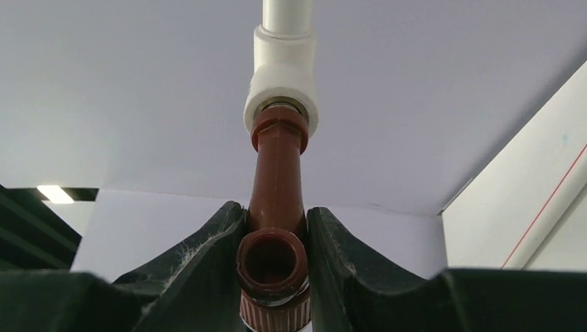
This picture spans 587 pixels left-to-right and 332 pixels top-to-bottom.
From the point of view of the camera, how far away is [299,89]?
0.554ft

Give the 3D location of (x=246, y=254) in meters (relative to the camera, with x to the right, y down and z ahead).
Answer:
(-0.011, 0.022, 0.087)

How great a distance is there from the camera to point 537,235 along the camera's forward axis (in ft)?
1.732

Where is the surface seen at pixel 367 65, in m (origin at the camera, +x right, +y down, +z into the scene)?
(0.113, -0.154, 0.550)

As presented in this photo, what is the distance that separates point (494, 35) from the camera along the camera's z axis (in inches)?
19.00

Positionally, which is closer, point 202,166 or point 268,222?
point 268,222

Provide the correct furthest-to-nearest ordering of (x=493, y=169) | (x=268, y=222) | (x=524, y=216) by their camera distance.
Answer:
(x=493, y=169) → (x=524, y=216) → (x=268, y=222)

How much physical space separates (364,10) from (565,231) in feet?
1.321

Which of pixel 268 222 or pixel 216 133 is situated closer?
pixel 268 222

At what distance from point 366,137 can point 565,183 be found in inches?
12.75

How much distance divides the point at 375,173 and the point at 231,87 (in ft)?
1.292

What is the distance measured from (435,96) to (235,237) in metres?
0.569

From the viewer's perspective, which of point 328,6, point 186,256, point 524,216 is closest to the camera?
point 186,256

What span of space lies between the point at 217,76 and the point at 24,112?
432 millimetres

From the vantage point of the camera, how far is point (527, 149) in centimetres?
59.4

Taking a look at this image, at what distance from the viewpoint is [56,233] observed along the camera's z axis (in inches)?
91.38

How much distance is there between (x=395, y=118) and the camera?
648 mm

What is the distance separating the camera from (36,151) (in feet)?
2.685

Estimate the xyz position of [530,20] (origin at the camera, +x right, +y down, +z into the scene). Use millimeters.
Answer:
(302, -187, 459)

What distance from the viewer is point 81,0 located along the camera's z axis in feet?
1.549

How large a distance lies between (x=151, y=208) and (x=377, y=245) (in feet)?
1.989

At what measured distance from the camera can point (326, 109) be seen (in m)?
0.644

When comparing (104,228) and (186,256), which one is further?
(104,228)
